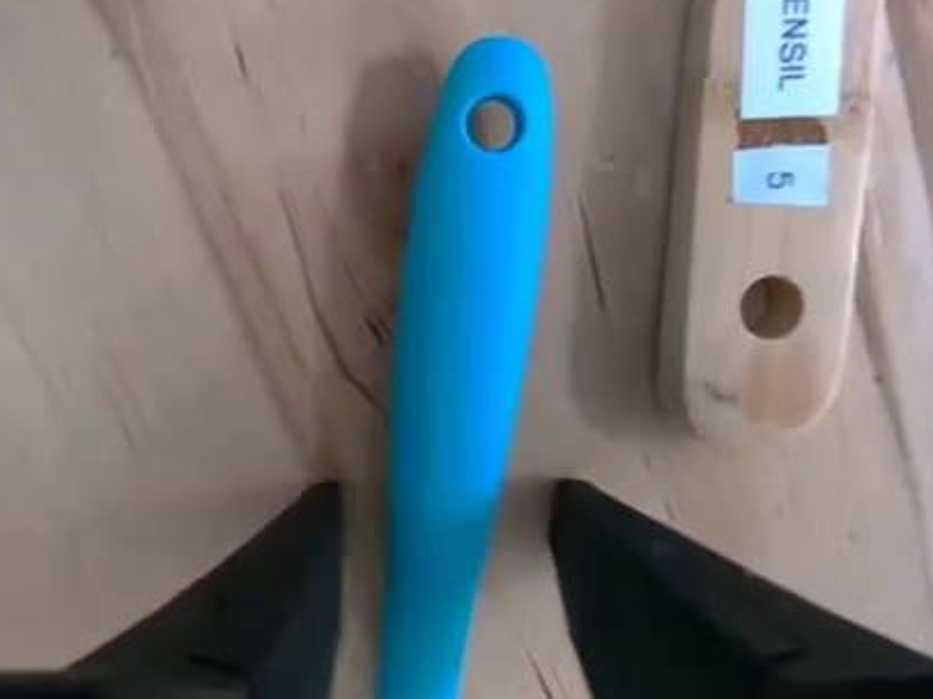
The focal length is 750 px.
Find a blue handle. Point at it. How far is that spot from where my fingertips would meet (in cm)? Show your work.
Where the fingertips would meet: at (459, 508), depth ≈ 10.9 cm
Blue handle: at (479, 208), depth ≈ 8.2 cm
Forward = object depth − fingertip depth = 8.2 − 10.9 = -2.7 cm
Right of the fingertips ≈ 0.0 cm
Down from the fingertips ≈ -3.8 cm
Straight-line distance = √(forward² + right² + down²) = √((-2.7)² + 0.0² + (-3.8)²) = 4.7 cm
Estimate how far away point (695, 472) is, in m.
0.099
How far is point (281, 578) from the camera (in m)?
0.074
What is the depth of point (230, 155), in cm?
9.0
